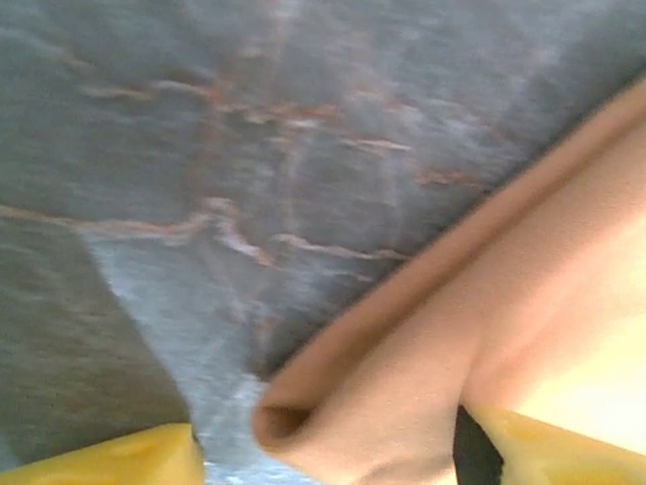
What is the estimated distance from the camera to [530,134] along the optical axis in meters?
0.080

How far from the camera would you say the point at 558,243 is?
0.084 metres

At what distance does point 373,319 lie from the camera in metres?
0.087

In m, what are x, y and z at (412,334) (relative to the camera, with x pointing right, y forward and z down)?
(0.014, 0.085, 0.015)

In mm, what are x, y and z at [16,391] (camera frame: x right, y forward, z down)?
(-42, 72, 20)

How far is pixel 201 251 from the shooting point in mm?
70

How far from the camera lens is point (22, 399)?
0.073m

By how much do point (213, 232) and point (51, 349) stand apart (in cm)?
2.7

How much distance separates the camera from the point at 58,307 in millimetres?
66

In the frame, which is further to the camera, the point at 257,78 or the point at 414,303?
the point at 414,303

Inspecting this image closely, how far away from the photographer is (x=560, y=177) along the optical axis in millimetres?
85

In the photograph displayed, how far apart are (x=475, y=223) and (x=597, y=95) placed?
0.027 metres

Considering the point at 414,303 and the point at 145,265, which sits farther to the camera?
the point at 414,303

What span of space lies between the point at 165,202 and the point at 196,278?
0.042 ft

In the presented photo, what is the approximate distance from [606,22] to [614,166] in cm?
2.2

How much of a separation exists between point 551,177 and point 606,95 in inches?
0.59

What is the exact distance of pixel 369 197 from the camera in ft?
0.247

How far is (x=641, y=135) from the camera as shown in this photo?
0.083 metres

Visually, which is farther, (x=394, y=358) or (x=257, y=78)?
(x=394, y=358)

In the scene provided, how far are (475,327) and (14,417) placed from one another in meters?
0.070

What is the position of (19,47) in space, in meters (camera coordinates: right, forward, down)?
(-0.028, 0.048, -0.018)
